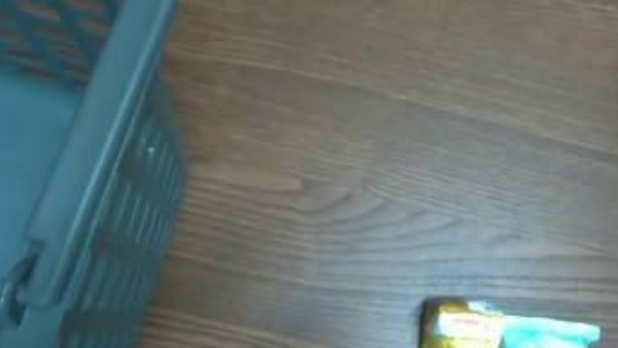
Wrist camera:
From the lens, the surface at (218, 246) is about 46.9 centimetres away.
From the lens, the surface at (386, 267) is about 46.3 centimetres away.
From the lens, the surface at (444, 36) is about 51.3 centimetres away.
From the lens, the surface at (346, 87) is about 50.1 centimetres away.
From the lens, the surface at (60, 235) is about 18.9 centimetres away.
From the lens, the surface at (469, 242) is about 46.7 centimetres away.
